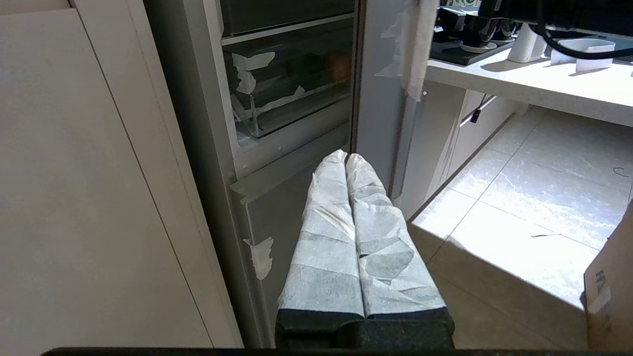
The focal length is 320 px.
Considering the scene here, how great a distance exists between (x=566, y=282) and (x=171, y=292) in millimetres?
1478

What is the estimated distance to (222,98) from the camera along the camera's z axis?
488 mm

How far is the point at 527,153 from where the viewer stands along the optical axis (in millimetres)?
1944

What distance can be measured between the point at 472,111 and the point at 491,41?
0.58m

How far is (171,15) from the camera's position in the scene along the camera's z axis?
1.314 ft

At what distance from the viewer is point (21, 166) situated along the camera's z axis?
359mm

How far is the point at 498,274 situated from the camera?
4.406 feet

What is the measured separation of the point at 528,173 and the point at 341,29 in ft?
5.52

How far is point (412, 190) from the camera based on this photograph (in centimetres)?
142.1

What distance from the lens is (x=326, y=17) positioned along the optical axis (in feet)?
1.85

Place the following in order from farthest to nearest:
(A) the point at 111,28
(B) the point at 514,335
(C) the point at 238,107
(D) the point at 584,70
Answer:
(B) the point at 514,335 → (D) the point at 584,70 → (C) the point at 238,107 → (A) the point at 111,28

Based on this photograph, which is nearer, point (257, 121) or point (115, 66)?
point (115, 66)

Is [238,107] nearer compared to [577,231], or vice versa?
[238,107]

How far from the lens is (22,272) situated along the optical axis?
1.352ft

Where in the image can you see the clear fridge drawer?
[277, 99]

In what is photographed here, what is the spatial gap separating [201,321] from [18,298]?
36.1 centimetres

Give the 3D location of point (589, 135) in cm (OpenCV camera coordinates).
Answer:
(178.4, -33.7, 206.1)

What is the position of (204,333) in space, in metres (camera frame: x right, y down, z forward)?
(-0.254, 0.340, 0.749)
